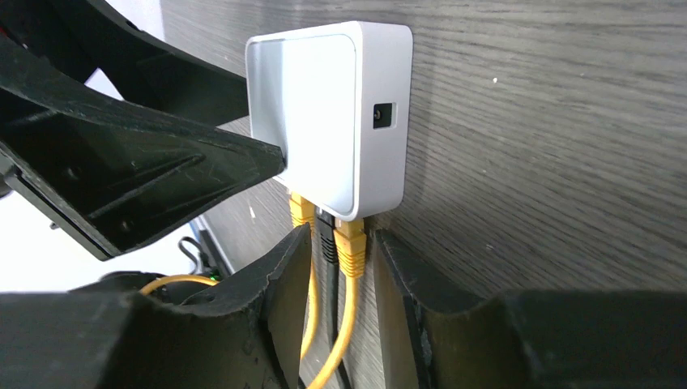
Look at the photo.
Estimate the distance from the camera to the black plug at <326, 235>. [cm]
Around 17.3 centimeters

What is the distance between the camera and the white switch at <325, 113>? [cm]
Around 12.7 centimeters

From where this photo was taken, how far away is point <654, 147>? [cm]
Around 7.1 centimeters

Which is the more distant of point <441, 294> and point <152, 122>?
Point <152, 122>

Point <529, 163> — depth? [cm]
Around 9.3 centimeters

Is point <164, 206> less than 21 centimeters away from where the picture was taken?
Yes

